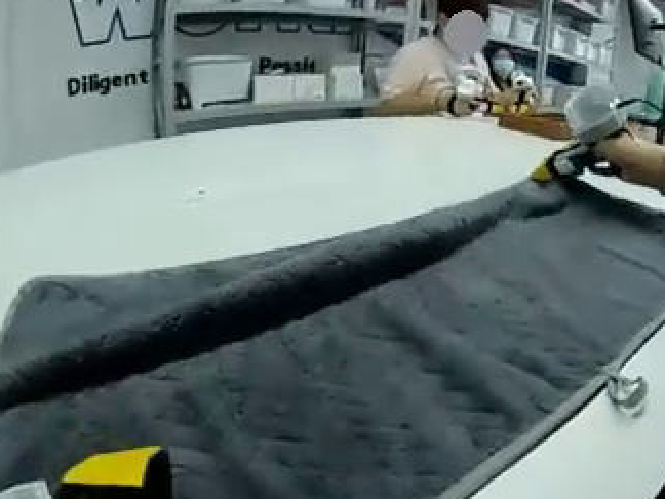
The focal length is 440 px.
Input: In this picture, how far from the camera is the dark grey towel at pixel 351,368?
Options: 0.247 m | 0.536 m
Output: 0.247 m
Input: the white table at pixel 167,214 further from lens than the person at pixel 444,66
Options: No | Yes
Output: No
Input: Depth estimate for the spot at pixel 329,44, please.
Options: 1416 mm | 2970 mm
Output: 2970 mm
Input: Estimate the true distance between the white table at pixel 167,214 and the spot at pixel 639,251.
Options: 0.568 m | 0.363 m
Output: 0.568 m
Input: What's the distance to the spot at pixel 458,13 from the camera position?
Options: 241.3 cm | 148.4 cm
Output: 148.4 cm
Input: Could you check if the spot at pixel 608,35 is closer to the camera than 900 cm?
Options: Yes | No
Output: Yes
